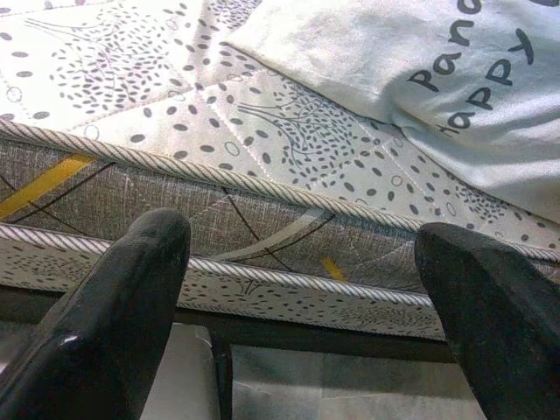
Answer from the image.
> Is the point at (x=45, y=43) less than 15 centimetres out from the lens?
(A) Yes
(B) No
B
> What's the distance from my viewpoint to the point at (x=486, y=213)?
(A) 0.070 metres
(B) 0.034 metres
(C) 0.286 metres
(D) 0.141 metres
C
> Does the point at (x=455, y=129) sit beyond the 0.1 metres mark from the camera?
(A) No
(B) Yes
B
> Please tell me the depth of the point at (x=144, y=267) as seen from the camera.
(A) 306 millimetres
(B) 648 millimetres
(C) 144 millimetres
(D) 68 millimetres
D
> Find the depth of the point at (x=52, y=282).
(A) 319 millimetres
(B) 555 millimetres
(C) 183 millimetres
A
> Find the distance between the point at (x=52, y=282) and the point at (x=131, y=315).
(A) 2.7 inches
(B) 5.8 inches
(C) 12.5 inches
C
